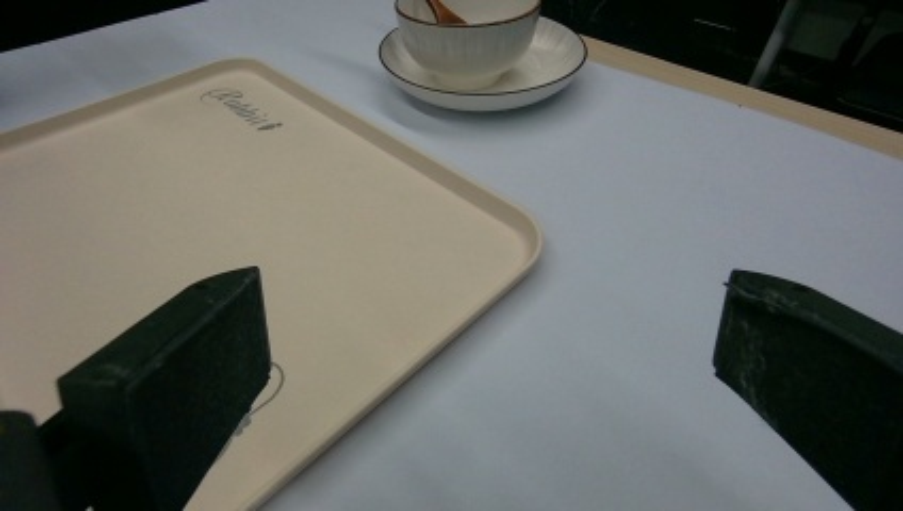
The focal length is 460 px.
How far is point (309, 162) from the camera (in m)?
0.338
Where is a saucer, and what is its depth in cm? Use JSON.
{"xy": [550, 64], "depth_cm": 40.2}
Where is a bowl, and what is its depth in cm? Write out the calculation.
Location: (469, 52)
Opposite edges: (405, 45), (529, 45)
Size in pixels = 529 - 405 = 124 px
Actual size ~ 9.7 cm
Depth = focal length * actual size / size in pixels = 460 * 9.7 / 124 = 36.0 cm
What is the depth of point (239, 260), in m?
0.272
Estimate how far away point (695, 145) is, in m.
0.348
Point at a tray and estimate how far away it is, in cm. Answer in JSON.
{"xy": [211, 175], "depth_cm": 33.0}
